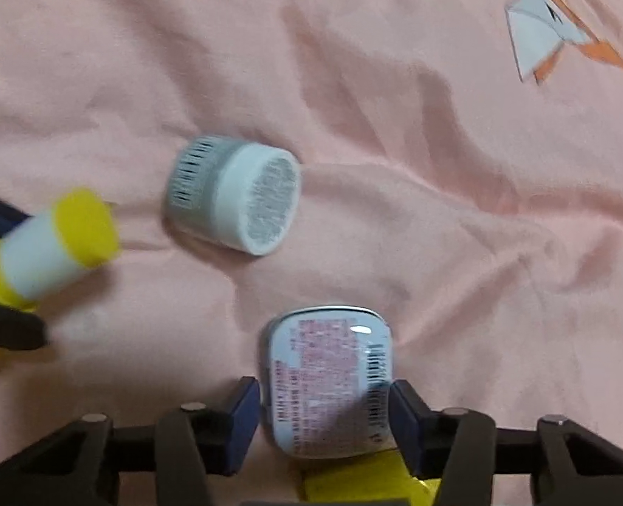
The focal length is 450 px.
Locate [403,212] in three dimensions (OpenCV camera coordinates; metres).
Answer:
(0.036, -0.016, 0.175)

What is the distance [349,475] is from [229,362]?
0.063 meters

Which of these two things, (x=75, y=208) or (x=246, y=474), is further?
(x=246, y=474)

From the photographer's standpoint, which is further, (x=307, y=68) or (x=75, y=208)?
(x=307, y=68)

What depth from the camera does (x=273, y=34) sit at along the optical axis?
6.68 inches

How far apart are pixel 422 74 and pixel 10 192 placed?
0.558ft

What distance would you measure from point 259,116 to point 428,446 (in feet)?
0.433

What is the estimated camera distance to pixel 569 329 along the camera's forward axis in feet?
0.533

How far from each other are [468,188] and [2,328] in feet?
0.578

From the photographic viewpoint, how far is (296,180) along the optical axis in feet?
0.557

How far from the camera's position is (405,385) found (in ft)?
0.430

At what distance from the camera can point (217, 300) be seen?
17.3cm

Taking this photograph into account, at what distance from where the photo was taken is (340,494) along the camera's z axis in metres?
0.150

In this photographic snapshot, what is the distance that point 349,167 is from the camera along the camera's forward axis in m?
0.179

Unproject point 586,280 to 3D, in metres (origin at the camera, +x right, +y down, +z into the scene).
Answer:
(0.120, 0.011, 0.173)

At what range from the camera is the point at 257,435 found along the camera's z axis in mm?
164

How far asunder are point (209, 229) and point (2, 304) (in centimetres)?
7.2

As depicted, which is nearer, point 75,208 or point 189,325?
point 75,208

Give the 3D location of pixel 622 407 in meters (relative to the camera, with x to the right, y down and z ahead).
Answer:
(0.133, 0.064, 0.153)

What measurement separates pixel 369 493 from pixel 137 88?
0.174 metres

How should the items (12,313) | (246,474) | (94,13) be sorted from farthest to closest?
(246,474) > (94,13) > (12,313)

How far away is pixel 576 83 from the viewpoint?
0.214m

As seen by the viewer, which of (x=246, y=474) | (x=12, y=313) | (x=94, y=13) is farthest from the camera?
(x=246, y=474)
